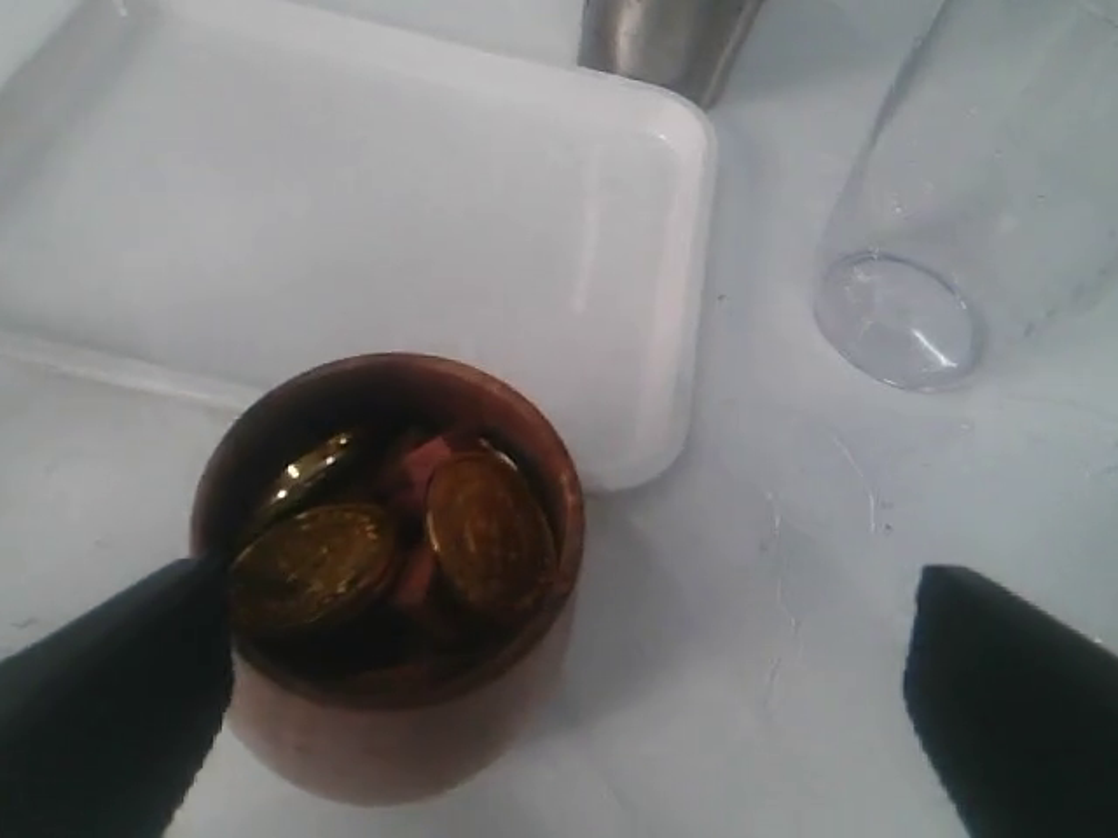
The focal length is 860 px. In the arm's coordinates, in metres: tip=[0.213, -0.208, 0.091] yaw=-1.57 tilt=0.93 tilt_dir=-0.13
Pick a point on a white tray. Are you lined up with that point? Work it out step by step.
White tray: pixel (350, 208)
Where the gripper would land if lowered vertically: (535, 663)
Offset right in the image ≈ -0.053 m
Offset up in the image ≈ 0.163 m
Image right, in the arm's axes = (cos(yaw), sin(yaw)) = (cos(-1.57), sin(-1.57)) = (0.001, -1.000)
Image up, in the arm's axes = (-sin(yaw), cos(yaw)) = (1.000, 0.001)
Move = offset right × image right + offset up × image up = -0.053 × (0.001, -1.000) + 0.163 × (1.000, 0.001) = (0.163, 0.053) m
New position = tip + move = (0.213, -0.208) + (0.163, 0.053) = (0.376, -0.155) m
Length of the move = √(0.163² + 0.053²) = 0.171 m
Lined up (within 0.02 m)? 0.171 ≥ 0.02, so no
